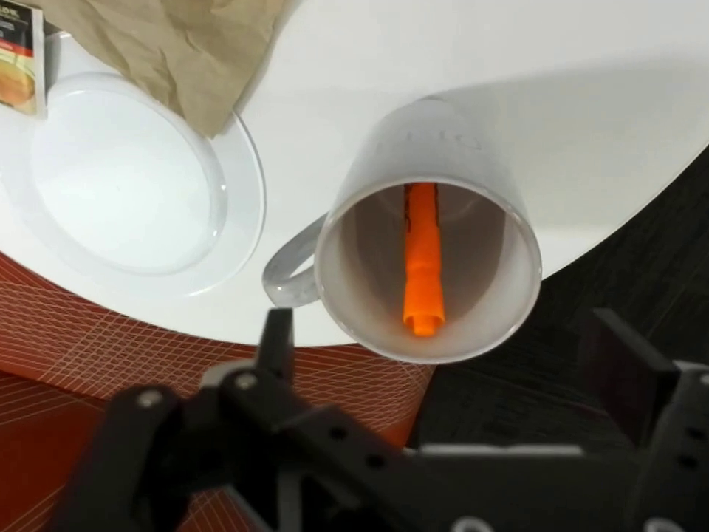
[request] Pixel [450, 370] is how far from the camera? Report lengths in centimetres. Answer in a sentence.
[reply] Its depth is about 138.4 centimeters.
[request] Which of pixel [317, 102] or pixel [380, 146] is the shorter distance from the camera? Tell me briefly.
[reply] Pixel [380, 146], by the look of it.
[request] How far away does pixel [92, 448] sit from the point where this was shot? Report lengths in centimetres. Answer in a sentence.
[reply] It's about 9.3 centimeters away.
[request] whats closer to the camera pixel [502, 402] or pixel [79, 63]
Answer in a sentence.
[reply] I'd say pixel [79, 63].
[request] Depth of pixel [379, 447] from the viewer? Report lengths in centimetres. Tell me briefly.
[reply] 8.9 centimeters.
